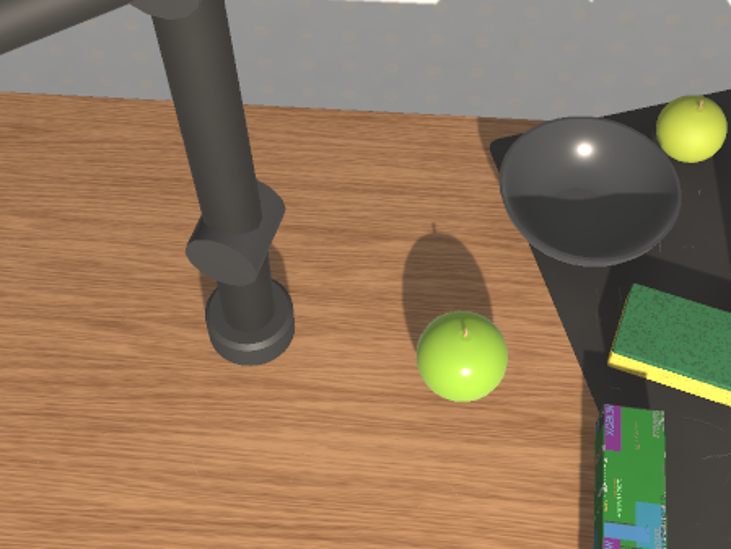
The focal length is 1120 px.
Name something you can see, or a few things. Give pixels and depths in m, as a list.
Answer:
- sponge (684, 344): 0.921 m
- box (630, 538): 0.827 m

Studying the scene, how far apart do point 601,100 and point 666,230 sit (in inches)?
22.66

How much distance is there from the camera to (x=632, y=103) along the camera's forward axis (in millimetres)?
1494

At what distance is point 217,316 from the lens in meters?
0.927

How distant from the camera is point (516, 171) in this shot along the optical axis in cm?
101.3

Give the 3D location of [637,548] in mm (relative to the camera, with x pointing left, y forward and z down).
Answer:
(-197, 823, 198)

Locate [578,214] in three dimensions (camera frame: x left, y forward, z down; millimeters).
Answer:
(-193, 1019, -55)

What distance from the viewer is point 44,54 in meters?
1.486

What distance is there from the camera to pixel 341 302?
0.975m

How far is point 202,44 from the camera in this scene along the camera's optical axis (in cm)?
63.9

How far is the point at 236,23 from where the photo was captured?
4.638 ft

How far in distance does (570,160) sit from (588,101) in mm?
488

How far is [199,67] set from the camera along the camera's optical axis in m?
0.653
